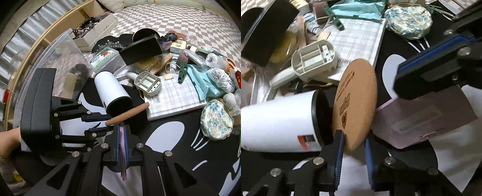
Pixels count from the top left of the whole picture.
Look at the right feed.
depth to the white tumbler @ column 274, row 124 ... 4.7in.
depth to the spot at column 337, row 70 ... 7.4in.
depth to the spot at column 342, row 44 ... 8.1in.
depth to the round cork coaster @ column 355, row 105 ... 4.7in.
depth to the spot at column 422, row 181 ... 2.4in.
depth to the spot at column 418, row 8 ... 8.8in.
